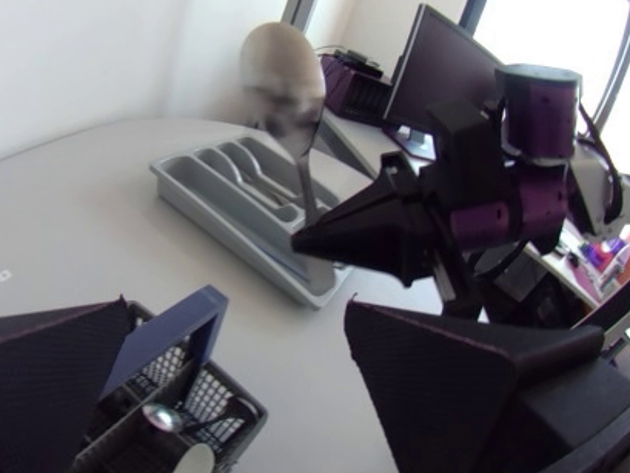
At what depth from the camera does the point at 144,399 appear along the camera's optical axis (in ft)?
0.739

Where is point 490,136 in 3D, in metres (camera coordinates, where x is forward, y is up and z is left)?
(0.176, 0.054, -0.103)

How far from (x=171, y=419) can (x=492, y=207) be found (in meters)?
0.255

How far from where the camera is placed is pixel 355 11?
1841 millimetres

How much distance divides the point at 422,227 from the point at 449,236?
0.017 metres

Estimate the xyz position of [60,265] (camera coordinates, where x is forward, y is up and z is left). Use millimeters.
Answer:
(366, -43, 326)

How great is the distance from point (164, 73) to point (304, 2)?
1.352 ft

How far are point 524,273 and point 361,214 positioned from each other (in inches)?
94.64

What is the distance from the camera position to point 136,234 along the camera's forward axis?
18.49 inches

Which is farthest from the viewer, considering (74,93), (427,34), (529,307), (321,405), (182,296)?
(529,307)

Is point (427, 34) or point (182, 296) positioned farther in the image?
point (427, 34)

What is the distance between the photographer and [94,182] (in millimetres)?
511

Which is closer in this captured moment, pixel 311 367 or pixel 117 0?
pixel 311 367

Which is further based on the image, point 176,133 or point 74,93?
point 176,133

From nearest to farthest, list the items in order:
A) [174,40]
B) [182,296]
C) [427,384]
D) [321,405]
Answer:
1. [427,384]
2. [321,405]
3. [182,296]
4. [174,40]

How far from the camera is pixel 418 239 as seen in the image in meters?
0.198

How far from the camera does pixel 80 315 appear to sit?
0.066 meters

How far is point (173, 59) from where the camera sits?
30.40 inches

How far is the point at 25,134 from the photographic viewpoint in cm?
48.3

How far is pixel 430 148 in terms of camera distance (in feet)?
4.906

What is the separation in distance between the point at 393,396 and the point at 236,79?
4.038ft

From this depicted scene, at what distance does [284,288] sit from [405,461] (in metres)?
0.433

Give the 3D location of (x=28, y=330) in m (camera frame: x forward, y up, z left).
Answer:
(0.047, -0.019, 0.052)
